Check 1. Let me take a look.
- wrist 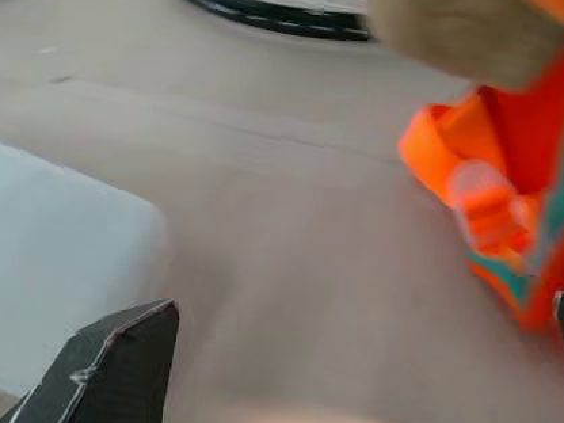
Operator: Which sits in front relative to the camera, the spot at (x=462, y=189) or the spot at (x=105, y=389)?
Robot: The spot at (x=105, y=389)
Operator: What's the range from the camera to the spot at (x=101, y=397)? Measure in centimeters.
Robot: 6.8 cm
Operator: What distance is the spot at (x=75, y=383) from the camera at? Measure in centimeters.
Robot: 6.6 cm
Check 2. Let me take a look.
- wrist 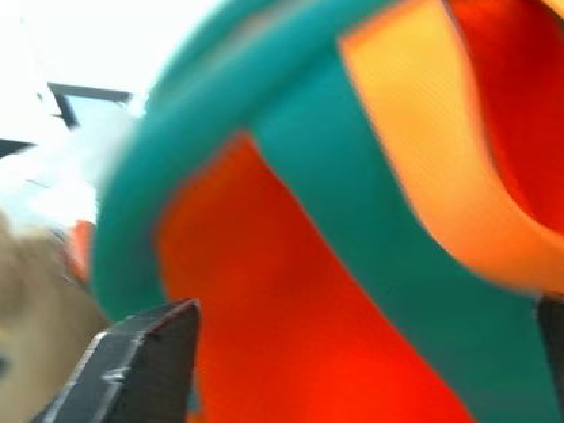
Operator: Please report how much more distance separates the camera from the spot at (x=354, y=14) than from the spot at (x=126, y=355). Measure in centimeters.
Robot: 2.1 cm
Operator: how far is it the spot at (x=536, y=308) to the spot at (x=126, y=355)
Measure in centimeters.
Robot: 6.9 cm
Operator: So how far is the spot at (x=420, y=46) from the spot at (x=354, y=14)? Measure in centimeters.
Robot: 1.6 cm
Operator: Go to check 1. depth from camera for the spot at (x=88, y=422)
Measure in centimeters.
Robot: 6.4 cm
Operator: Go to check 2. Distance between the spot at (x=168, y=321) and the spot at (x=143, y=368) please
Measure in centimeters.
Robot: 1.3 cm
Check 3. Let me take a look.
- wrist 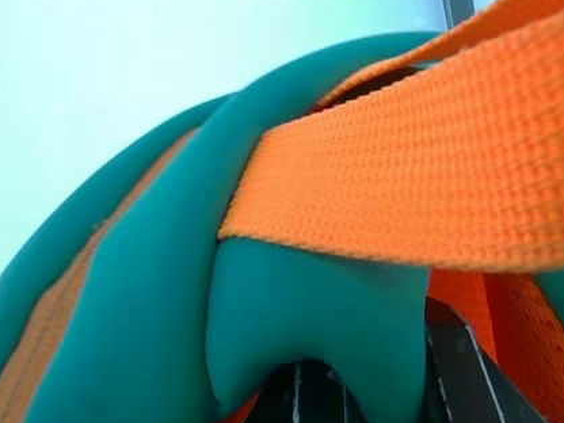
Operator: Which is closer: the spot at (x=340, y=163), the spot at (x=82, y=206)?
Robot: The spot at (x=340, y=163)
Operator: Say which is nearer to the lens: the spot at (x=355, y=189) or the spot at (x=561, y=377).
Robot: The spot at (x=355, y=189)
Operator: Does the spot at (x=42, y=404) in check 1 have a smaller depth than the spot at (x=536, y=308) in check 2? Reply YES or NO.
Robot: YES
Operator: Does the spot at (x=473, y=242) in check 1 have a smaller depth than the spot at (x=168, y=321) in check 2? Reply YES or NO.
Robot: NO
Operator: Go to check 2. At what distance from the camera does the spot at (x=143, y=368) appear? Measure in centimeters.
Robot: 7.4 cm
